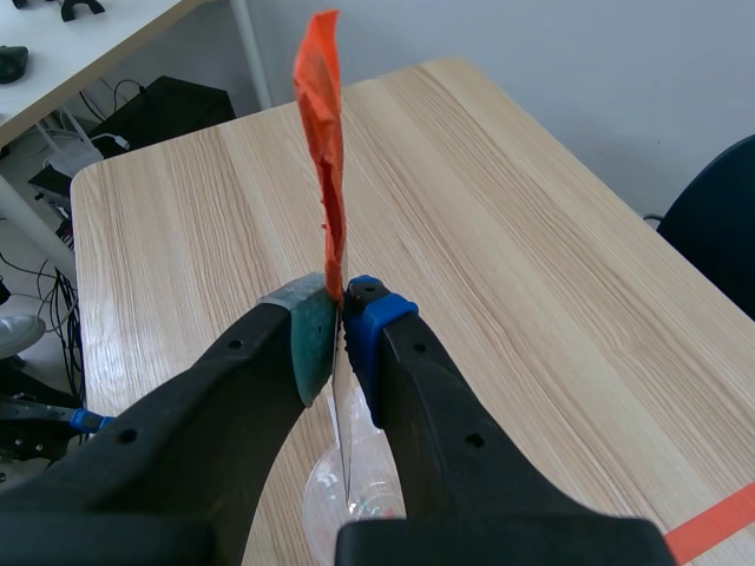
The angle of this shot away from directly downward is 35 degrees.
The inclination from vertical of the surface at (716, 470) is 90 degrees.
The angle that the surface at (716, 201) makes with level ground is 71 degrees.
